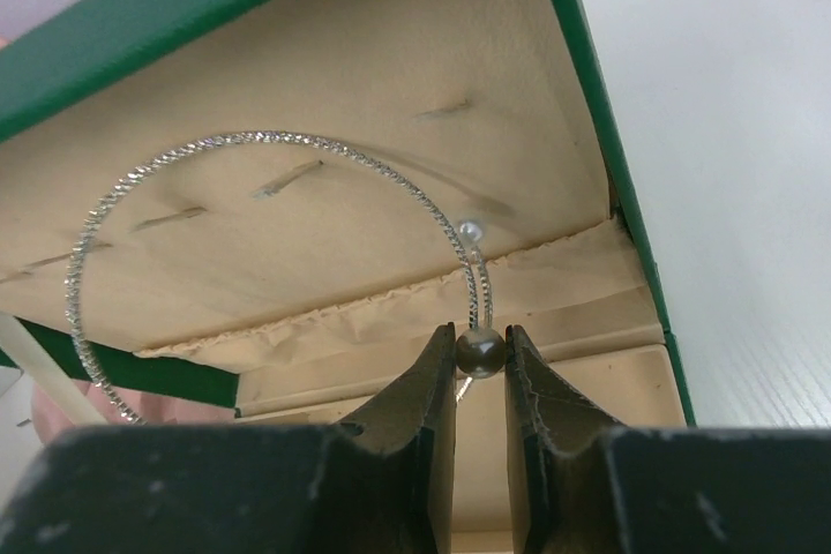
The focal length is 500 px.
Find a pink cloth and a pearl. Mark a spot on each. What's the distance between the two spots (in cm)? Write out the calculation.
Pink cloth: at (161, 409), depth ~ 32.2 cm
Pearl: at (480, 345), depth ~ 12.7 cm
Difference across the image ~ 22.1 cm
Depth difference = 32.2 - 12.7 = 19.5 cm
Straight-line distance = sqrt(difference across the image**2 + depth difference**2) = sqrt(22.1**2 + 19.5**2) = 29.5 cm
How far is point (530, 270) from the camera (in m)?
0.174
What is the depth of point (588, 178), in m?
0.134
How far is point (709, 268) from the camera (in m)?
0.244
